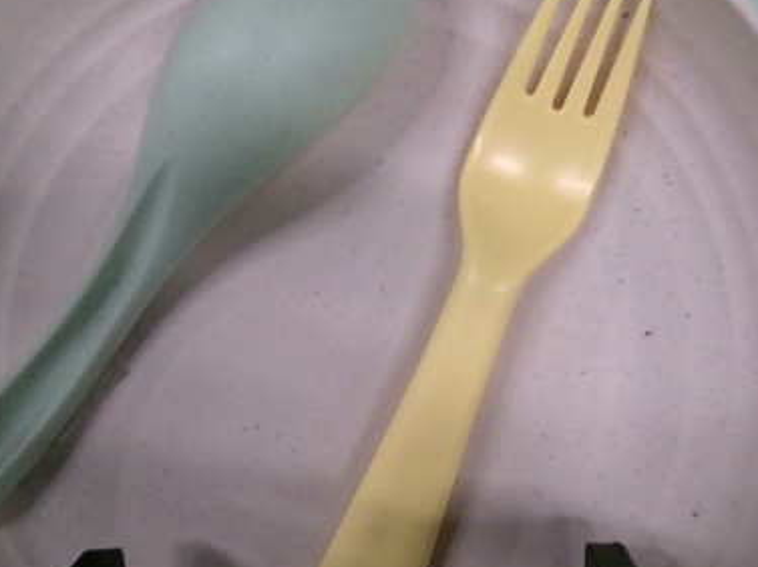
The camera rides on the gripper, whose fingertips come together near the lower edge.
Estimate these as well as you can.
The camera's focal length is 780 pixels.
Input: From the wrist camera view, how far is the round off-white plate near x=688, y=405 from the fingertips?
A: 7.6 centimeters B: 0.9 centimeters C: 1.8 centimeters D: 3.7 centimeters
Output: A
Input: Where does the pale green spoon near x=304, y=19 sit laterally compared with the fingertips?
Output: 0.8 centimeters to the left.
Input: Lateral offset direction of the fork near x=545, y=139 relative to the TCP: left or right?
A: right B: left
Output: A
